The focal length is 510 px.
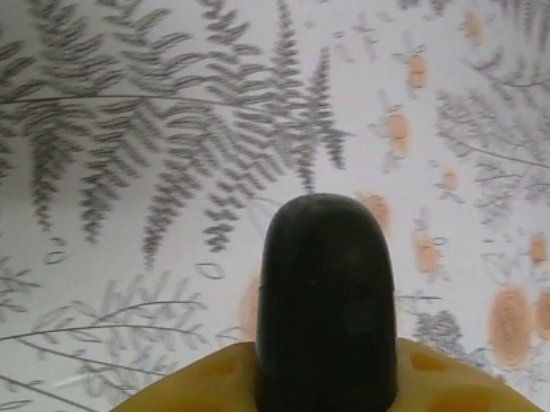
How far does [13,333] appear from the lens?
13.4 centimetres

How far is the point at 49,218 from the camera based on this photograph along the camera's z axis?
0.140m

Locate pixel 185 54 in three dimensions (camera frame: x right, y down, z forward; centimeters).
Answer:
(-2.9, -5.0, 16.8)

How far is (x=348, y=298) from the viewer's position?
69 millimetres

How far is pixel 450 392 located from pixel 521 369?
232 millimetres

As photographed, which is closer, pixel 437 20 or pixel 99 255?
pixel 99 255

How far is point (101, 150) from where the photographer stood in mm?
150

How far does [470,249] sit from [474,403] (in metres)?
0.192

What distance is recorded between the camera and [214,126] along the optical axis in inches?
6.77

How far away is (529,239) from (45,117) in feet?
0.844

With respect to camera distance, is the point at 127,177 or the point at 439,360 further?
the point at 127,177

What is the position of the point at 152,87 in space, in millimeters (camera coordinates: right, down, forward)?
(-38, -37, 160)

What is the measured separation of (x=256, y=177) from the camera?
7.08 inches

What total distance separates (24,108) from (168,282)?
63mm

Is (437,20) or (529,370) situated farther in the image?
(529,370)

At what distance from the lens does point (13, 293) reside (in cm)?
13.4

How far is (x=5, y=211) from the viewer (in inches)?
5.30

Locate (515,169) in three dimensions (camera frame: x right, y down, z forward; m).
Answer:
(0.138, -0.021, 0.284)

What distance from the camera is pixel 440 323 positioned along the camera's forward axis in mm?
231

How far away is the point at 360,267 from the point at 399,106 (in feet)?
0.568

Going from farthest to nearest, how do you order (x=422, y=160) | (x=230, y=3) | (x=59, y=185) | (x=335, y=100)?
(x=422, y=160)
(x=335, y=100)
(x=230, y=3)
(x=59, y=185)

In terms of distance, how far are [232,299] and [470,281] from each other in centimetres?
13.5

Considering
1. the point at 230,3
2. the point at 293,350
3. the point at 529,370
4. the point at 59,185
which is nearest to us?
the point at 293,350
